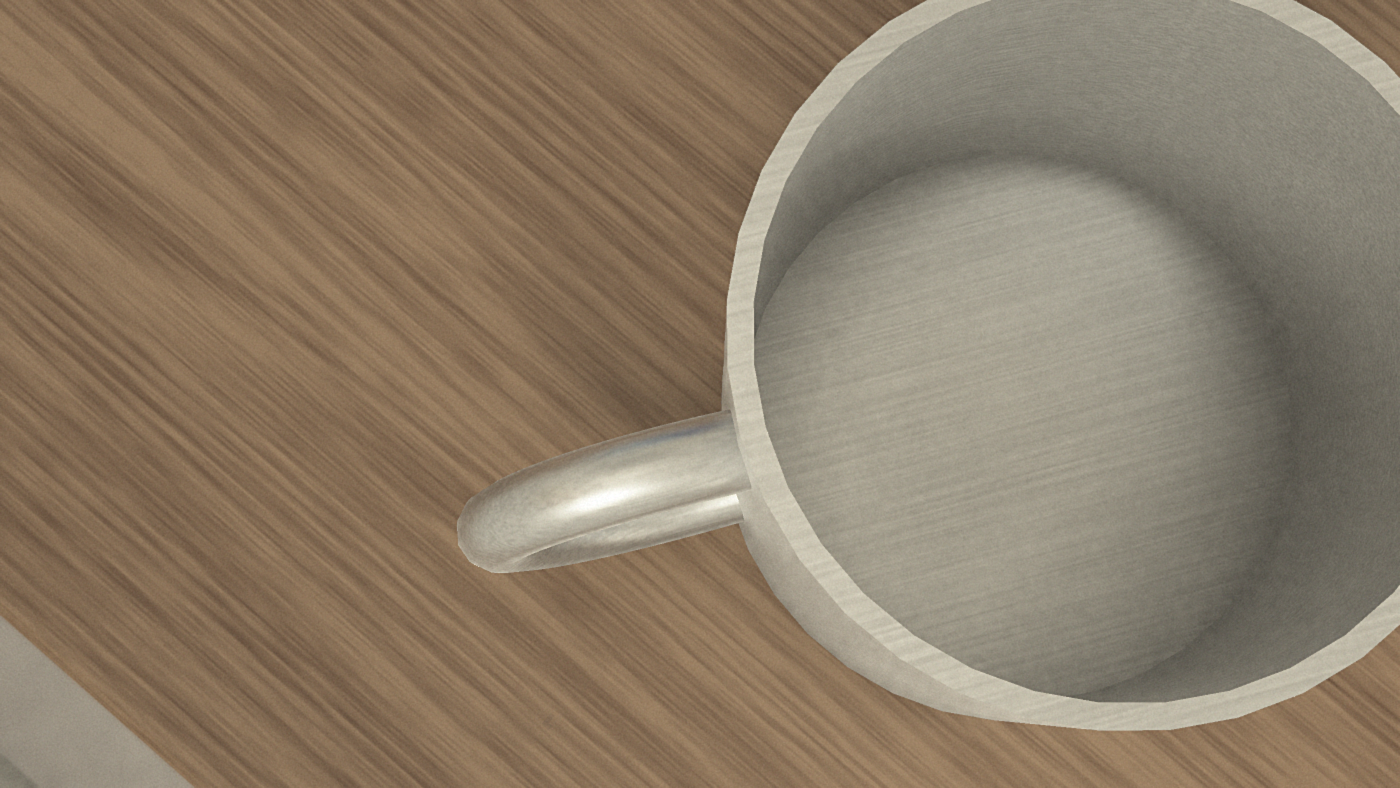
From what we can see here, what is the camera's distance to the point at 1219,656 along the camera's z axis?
265 mm

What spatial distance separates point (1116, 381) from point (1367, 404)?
0.044m

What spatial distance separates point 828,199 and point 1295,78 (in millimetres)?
70

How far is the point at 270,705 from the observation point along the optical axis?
0.301m

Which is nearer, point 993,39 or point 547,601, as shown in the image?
point 993,39

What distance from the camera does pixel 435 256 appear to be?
310mm

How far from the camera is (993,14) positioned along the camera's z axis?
9.39 inches

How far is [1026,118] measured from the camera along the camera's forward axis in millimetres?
289

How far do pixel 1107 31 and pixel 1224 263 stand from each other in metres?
0.067

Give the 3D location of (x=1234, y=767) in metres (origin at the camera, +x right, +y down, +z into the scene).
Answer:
(0.079, 0.055, 0.299)

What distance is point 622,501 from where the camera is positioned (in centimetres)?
23.4

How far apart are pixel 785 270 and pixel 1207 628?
82 millimetres

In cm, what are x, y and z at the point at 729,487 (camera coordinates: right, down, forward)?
(0.3, 1.1, 23.7)

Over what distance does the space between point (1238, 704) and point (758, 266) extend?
0.072 m

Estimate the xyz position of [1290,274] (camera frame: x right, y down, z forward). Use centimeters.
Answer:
(8.4, -1.7, 28.7)

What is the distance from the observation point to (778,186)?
0.752 ft

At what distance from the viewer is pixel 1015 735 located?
0.983 ft

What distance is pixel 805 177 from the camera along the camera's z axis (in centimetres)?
25.0

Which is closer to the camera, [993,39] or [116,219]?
[993,39]

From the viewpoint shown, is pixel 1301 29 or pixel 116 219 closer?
pixel 1301 29

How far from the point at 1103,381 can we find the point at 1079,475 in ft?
0.048
